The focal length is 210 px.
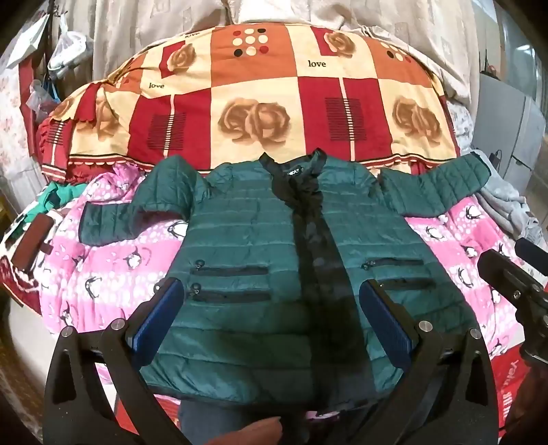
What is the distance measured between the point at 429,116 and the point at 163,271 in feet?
2.799

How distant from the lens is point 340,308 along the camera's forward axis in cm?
24.4

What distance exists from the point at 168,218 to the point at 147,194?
0.082 meters

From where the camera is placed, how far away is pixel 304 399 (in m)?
0.154

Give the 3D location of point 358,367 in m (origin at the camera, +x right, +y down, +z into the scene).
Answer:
(0.095, 0.156, 0.179)

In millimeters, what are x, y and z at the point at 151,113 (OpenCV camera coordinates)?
(-387, -359, 532)

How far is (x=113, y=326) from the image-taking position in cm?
6.2

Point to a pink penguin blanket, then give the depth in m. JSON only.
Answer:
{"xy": [112, 274], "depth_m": 0.308}

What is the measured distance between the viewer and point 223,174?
0.532 metres

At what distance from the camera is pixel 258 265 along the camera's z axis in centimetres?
30.2

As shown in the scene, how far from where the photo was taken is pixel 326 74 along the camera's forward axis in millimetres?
512

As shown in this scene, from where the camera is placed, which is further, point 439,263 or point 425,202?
point 425,202

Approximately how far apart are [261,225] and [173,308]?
0.278 metres

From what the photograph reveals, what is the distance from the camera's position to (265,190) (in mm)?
487

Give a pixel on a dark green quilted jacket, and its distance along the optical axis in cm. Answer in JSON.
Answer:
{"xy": [246, 233], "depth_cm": 35.2}

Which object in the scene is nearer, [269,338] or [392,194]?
[269,338]

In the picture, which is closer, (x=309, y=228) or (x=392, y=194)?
(x=309, y=228)

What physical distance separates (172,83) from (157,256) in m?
0.569

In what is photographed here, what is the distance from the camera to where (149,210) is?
361 mm
